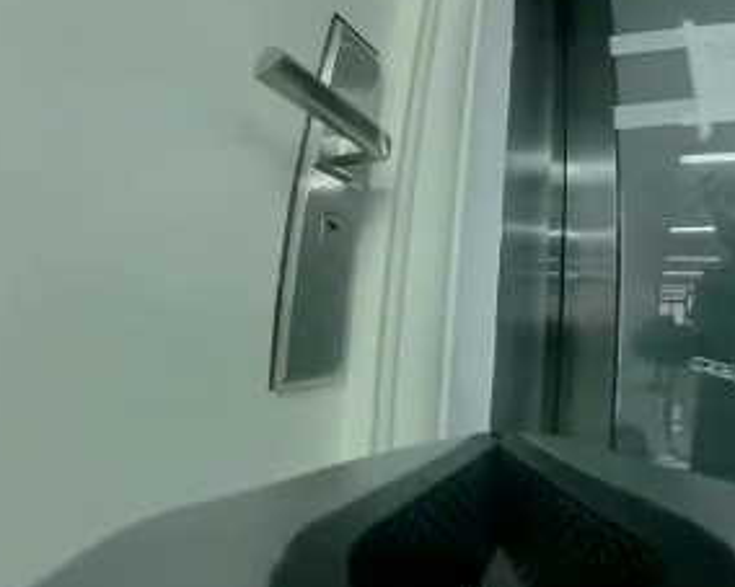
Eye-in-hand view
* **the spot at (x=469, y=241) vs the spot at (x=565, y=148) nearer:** the spot at (x=469, y=241)
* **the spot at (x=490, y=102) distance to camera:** 543 mm
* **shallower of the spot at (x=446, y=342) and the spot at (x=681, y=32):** the spot at (x=446, y=342)
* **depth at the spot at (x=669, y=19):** 521 mm
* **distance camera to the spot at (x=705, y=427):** 472 mm
